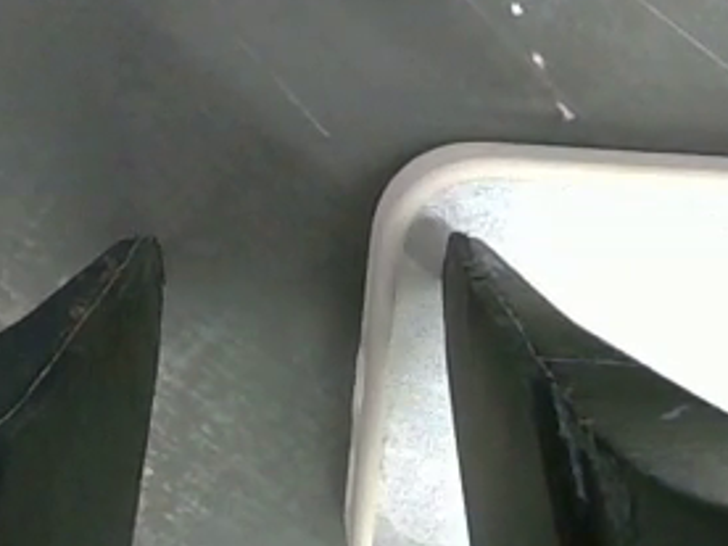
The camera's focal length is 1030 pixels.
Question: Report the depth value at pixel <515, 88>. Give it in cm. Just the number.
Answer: 14.8

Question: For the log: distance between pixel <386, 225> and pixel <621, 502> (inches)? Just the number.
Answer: 3.5

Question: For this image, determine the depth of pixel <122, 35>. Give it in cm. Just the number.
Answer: 14.0

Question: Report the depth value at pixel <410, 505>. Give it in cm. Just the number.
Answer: 17.5

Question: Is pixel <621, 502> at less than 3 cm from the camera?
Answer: no

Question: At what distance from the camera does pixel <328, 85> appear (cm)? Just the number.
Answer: 14.5

